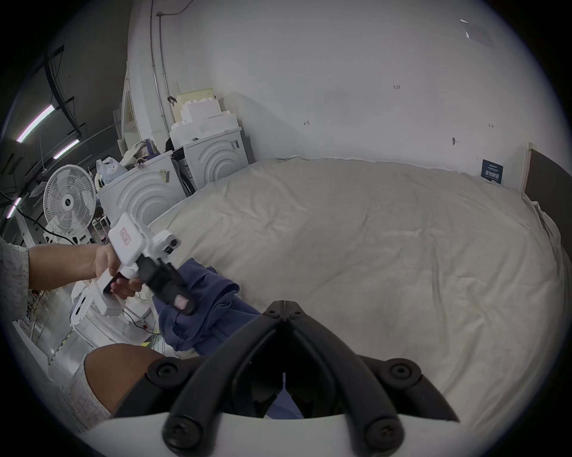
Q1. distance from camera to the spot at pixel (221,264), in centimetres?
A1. Somewhere near 38.2 cm.

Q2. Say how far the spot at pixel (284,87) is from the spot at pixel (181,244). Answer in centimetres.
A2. I get 123.3 cm.

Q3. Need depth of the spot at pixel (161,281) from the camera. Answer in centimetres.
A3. It's about 19.7 cm away.

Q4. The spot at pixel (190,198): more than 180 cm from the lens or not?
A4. no

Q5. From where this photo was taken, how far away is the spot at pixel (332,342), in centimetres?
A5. It's 6.0 cm away.

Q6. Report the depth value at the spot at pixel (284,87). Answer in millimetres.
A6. About 957 mm.

